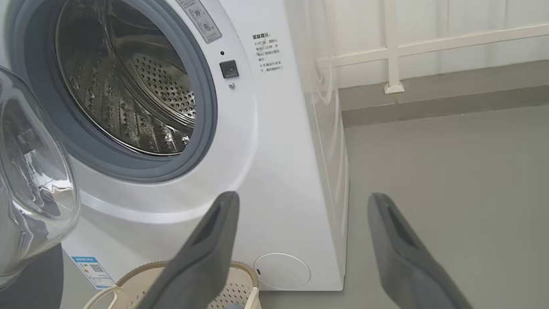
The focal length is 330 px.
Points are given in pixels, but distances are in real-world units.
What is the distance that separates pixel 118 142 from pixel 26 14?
25.5cm

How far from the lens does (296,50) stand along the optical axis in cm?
41.7

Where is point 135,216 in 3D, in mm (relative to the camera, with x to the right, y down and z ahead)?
(-266, 119, 633)

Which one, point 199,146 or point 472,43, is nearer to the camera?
point 199,146

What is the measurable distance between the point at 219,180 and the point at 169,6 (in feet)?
0.875

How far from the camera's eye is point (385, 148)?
1093 millimetres

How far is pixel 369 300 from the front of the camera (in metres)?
0.615

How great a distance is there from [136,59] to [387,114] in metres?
0.862

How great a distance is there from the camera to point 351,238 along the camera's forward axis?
76.4 cm

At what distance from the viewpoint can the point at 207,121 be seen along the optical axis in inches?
19.89

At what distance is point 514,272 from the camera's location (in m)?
0.582

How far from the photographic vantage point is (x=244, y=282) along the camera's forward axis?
0.592 metres

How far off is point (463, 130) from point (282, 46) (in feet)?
2.992

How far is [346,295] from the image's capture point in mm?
638

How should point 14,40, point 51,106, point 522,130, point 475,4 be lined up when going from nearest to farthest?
1. point 14,40
2. point 51,106
3. point 522,130
4. point 475,4

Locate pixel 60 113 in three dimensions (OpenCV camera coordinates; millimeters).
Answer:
(-378, -72, 601)

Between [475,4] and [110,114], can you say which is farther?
[475,4]
